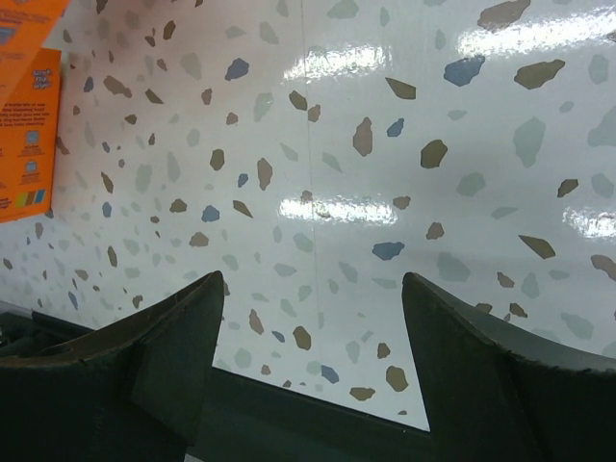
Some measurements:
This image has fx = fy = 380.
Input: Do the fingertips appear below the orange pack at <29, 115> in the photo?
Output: yes
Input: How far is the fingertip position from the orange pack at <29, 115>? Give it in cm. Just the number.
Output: 30.0
